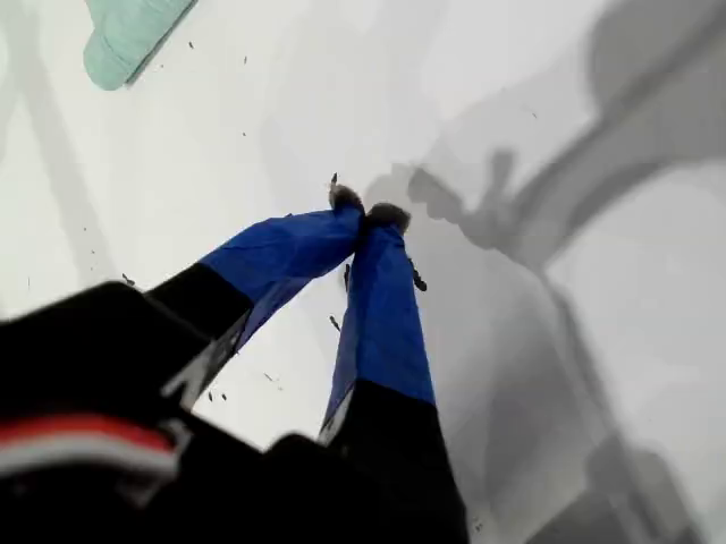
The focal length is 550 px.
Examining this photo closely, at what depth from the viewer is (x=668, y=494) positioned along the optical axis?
0.514 ft

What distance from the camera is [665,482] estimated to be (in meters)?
0.157

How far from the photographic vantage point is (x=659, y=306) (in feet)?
0.492

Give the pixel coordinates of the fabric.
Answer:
(126, 40)

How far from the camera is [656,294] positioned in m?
0.150
